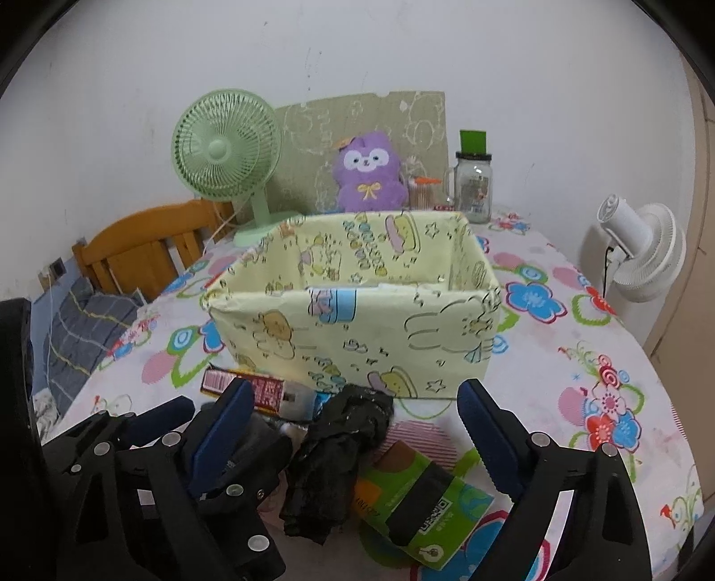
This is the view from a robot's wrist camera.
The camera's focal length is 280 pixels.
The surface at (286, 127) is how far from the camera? 533mm
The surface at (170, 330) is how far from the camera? 316mm
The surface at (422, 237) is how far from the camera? 268mm
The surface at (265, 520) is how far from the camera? 124mm
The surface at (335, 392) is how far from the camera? 204mm
